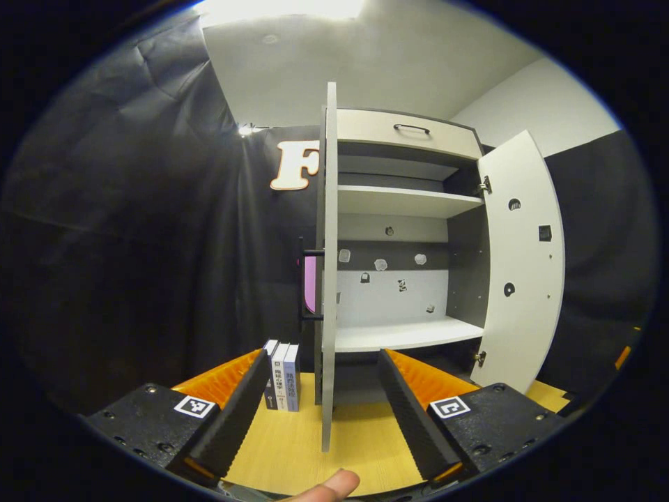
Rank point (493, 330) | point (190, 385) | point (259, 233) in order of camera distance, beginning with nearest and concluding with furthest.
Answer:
point (190, 385)
point (493, 330)
point (259, 233)

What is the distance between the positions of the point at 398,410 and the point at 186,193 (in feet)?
2.26

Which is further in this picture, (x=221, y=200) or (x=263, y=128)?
(x=263, y=128)

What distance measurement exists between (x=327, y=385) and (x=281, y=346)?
0.47 m

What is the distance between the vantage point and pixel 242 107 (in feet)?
5.12

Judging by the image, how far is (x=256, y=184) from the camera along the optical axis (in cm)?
94.8

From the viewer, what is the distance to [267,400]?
1.863 ft

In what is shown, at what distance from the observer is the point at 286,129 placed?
99.4 cm

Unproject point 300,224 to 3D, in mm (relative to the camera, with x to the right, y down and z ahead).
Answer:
(-149, -133, 952)

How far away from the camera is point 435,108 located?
5.572 ft

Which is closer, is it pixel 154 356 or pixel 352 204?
pixel 154 356

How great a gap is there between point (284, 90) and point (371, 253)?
6.243ft

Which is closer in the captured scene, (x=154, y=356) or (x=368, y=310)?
(x=154, y=356)

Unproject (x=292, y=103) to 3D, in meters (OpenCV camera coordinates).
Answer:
(-0.362, -1.521, 1.581)

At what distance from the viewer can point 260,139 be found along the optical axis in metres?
0.98

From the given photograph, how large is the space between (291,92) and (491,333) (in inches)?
91.88

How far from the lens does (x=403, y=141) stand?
1.758 ft

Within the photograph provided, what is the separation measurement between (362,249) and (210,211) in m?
0.58

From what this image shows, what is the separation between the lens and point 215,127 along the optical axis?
595 millimetres

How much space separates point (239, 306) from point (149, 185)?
2.253 feet

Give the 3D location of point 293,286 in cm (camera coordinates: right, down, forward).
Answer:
(-17.9, 17.7, 94.1)

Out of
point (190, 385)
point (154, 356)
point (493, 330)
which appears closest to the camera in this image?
point (190, 385)

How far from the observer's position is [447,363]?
26.99 inches
